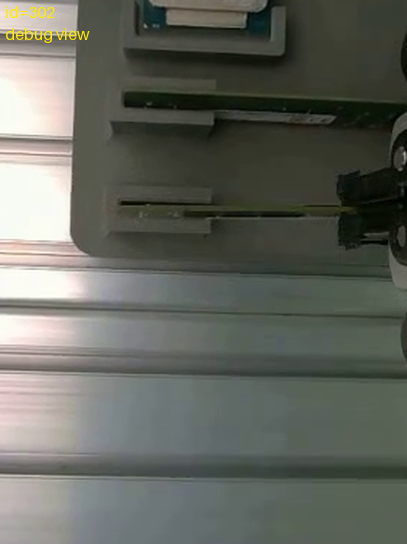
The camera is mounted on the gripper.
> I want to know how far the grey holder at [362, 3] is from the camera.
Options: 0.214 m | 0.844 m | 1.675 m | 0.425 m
0.214 m
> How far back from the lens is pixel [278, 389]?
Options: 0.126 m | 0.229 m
0.229 m
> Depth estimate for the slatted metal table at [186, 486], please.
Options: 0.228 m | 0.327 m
0.228 m
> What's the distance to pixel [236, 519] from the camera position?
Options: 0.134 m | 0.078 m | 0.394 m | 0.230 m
0.230 m
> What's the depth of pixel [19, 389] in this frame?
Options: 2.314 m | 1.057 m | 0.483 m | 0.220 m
0.220 m
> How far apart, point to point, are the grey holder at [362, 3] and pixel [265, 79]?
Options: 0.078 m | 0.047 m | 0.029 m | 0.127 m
0.047 m
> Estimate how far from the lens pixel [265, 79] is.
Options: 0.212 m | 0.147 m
0.212 m
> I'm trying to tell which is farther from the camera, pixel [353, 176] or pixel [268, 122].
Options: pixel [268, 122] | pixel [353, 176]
pixel [268, 122]
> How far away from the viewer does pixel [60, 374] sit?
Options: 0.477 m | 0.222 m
0.222 m
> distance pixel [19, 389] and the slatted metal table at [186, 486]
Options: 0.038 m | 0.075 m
0.075 m
